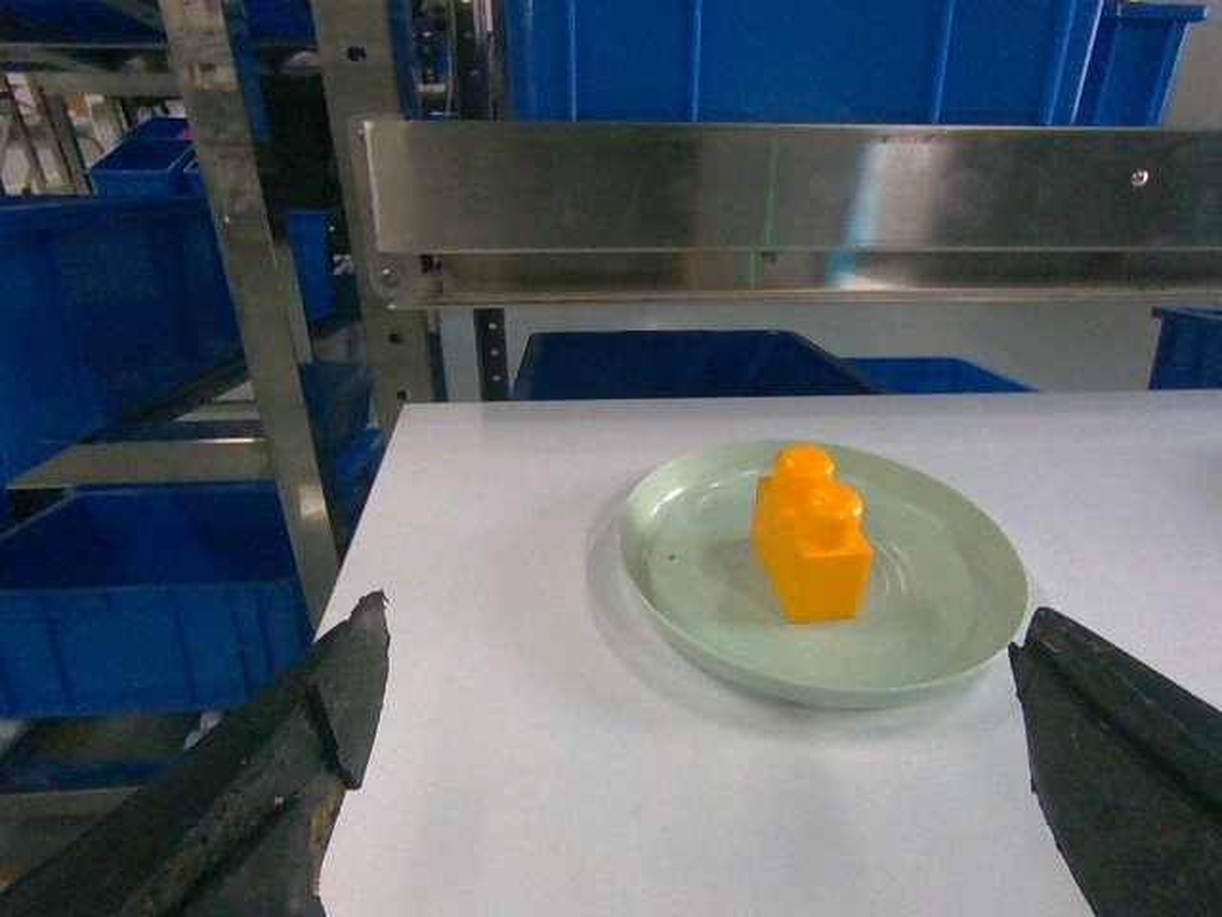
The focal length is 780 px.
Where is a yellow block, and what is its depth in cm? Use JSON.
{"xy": [808, 533], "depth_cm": 32.1}
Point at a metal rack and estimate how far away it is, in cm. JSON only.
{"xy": [270, 304], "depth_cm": 54.4}
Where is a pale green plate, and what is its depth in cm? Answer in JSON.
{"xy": [944, 631], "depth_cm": 33.1}
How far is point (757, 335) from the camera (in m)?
1.050
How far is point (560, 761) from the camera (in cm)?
27.6
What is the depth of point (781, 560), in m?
0.335
